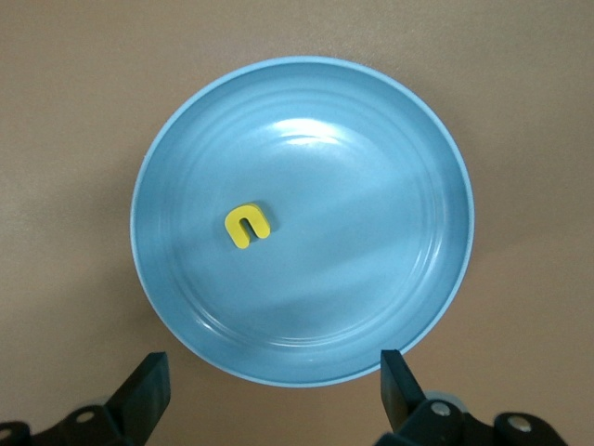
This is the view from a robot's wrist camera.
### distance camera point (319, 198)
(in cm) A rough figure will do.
Somewhere near 22 cm.

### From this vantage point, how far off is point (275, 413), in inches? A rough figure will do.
Somewhere near 11 in.

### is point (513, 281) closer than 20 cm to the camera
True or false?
false

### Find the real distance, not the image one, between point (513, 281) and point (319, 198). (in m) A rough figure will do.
Around 0.15 m, point to point.

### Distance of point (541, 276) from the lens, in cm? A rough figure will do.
Depth: 25 cm.

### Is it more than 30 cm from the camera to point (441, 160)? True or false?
false

